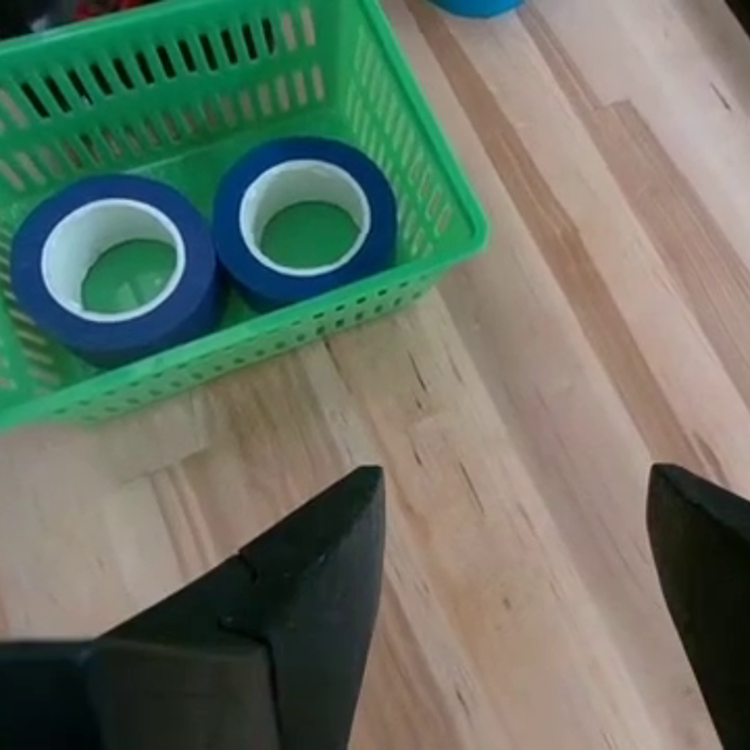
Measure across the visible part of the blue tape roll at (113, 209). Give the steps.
Real size ≈ 6.0 cm
Opposite edges: (19, 299), (211, 235)
Apparent size = √((211 − 19)² + (299 − 235)²) = 202 px
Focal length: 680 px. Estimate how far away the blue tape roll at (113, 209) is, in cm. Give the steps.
Depth = focal length × real size ÷ apparent size = 680 × 6.0 ÷ 202 = 20.2 cm
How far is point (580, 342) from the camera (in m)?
0.253
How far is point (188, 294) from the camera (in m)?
0.211
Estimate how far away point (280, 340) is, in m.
0.210
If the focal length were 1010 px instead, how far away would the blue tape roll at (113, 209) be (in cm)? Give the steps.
Depth = focal length × real size ÷ apparent size = 1010 × 6.0 ÷ 202 = 30.0 cm
